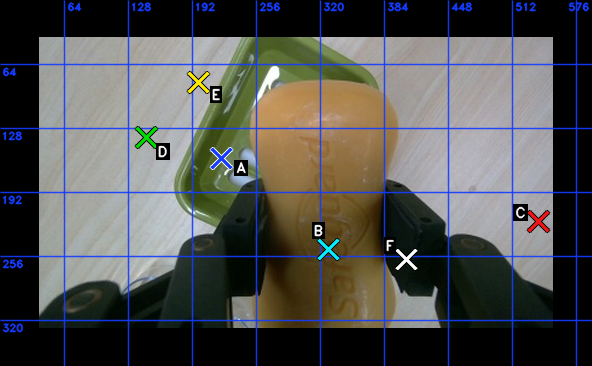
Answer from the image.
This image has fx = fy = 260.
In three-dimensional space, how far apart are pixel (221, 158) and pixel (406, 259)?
140 mm
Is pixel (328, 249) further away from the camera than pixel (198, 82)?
no
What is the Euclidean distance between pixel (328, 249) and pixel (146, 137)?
166 mm
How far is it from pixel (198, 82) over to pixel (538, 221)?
294 mm
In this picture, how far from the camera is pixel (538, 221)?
219 mm
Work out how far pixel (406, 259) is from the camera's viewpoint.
73 mm
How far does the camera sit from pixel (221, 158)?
181 mm
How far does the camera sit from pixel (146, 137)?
186 mm
